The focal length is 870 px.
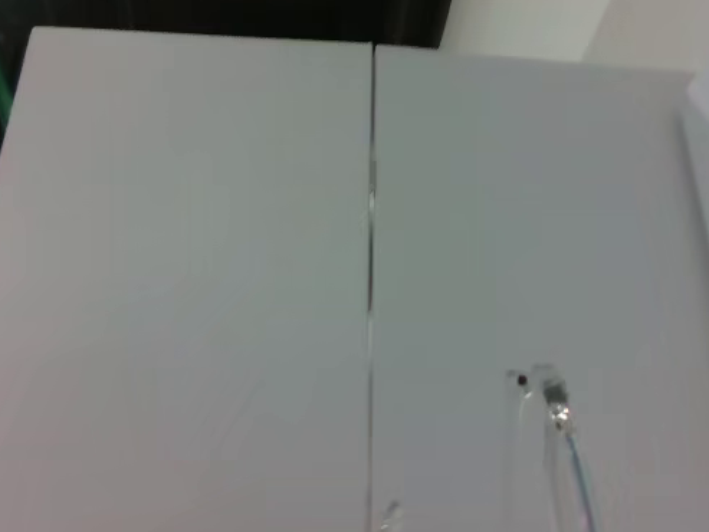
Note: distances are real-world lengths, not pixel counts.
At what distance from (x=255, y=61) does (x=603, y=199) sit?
421 mm

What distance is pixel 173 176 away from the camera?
92.4 centimetres

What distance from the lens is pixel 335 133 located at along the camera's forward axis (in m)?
0.963

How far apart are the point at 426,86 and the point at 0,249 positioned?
0.490m

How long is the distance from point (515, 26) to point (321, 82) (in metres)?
1.464

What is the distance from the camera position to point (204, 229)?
0.902 metres

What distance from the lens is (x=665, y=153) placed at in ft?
3.276

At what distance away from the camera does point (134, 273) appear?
0.876 m

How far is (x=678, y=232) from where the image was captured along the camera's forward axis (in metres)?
0.952

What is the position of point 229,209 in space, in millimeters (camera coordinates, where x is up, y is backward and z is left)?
(60, -913, 131)

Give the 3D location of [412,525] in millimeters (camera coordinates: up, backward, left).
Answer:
(-234, -791, -52)

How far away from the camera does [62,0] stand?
11.482 ft

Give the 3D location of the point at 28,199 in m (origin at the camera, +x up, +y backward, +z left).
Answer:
(0.069, -0.901, 0.334)

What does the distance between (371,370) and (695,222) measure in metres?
0.405

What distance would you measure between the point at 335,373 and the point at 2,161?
417mm

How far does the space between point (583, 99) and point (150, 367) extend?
1.889 feet

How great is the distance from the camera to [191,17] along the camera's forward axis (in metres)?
3.521

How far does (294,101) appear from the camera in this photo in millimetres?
975
